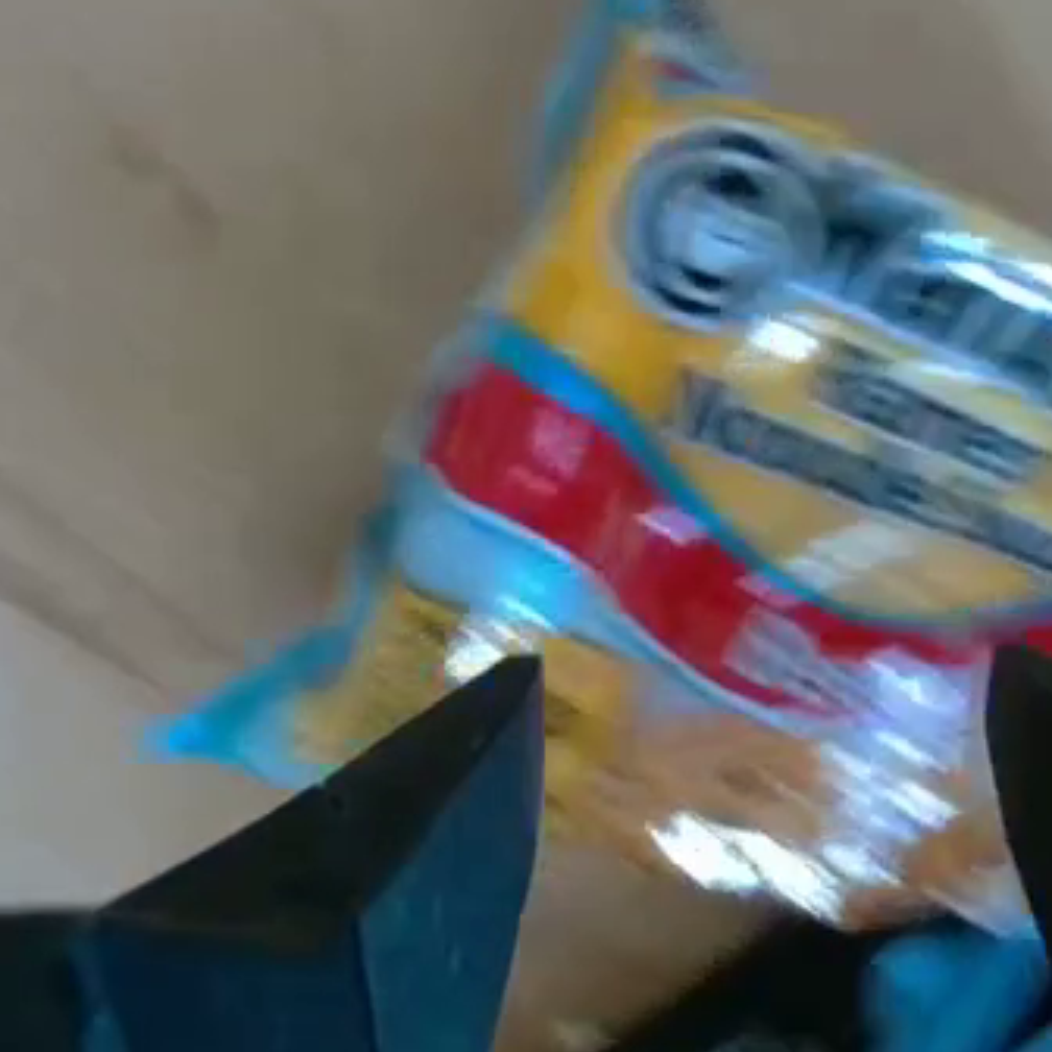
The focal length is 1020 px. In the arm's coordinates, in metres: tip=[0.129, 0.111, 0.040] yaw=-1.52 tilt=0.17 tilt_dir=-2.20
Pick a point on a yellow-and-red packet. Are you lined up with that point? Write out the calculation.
Yellow-and-red packet: pixel (875, 590)
Spot straight below the gripper: (731, 602)
Gap right in the image ~ 0.019 m
Gap up in the image ~ 0.000 m
Image right, in the arm's axes = (cos(yaw), sin(yaw)) = (cos(-1.52), sin(-1.52)) = (0.051, -0.999)
Image up, in the arm's axes = (-sin(yaw), cos(yaw)) = (0.999, 0.051)
Move = gap right * image right + gap up * image up = 0.019 * (0.051, -0.999) + 0.000 * (0.999, 0.051) = (0.001, -0.019) m
Target = tip + move = (0.129, 0.111) + (0.001, -0.019) = (0.130, 0.092) m
Distance to move = sqrt(0.001**2 + (-0.019)**2) = 0.019 m
Lined up (within 0.02 m)? 0.019 < 0.02, so yes
